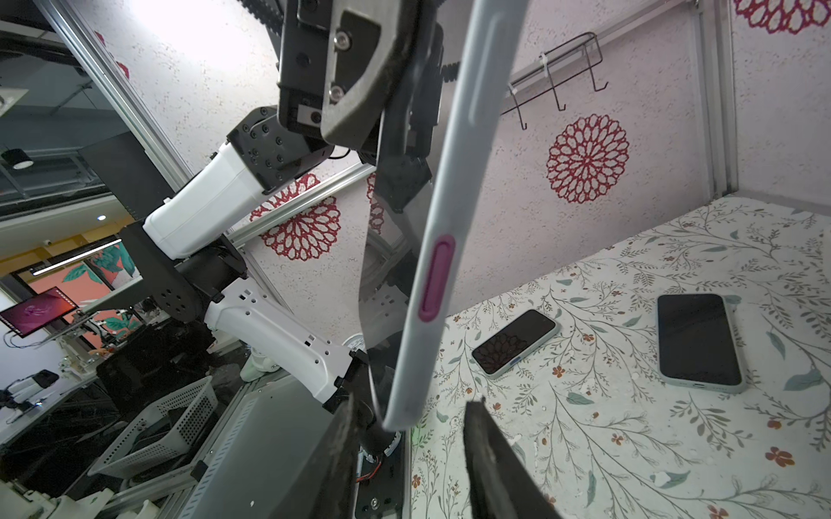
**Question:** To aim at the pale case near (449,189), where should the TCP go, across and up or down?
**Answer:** 8 millimeters right, 69 millimeters up

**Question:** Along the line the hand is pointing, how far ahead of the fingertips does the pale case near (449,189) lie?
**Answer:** ~8 millimeters

